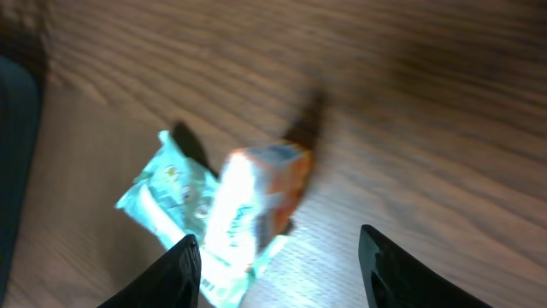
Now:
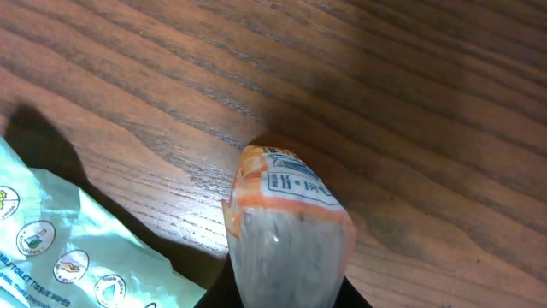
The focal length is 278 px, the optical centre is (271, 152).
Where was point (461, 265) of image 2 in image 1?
[462, 243]
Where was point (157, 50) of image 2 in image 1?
[250, 89]
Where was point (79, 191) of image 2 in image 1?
[206, 171]
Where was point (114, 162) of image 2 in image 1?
[224, 155]
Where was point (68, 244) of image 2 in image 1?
[201, 200]
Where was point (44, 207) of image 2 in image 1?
[190, 178]
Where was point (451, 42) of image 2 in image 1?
[450, 73]
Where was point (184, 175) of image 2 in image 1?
hidden
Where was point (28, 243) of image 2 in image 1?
[184, 196]
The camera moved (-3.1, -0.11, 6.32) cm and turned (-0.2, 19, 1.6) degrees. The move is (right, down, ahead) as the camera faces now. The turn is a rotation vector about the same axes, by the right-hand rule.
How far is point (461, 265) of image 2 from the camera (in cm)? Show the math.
In image 1: (462, 243)
Lens distortion: small
With the camera's turn undone = (462, 243) rotated by (0.2, -19, -1.6) degrees = (350, 225)
Shift in x = 350 - 461 = -111 px
Pixels from centre = 350 - 271 = 79 px
Depth = (focal length * move right - pixels from centre * move ahead) / shift = (278 * (-3.1) - 79 * 6.32) / (-111) = (-861.8 - 499.28) / (-111) = -1361.08 / (-111) = 12.3 cm
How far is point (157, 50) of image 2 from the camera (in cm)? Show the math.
In image 1: (250, 89)
Lens distortion: small
With the camera's turn undone = (250, 89) rotated by (0.2, -19, -1.6) degrees = (149, 84)
Shift in y = 84 - 50 = 34 px
Pixels from centre = 84 - 152 = -68 px
Depth = (focal length * move down - pixels from centre * move ahead) / shift = (278 * (-0.11) - (-68) * 6.32) / 34 = (-30.58 - (-429.76)) / 34 = 399.18 / 34 = 11.7 cm
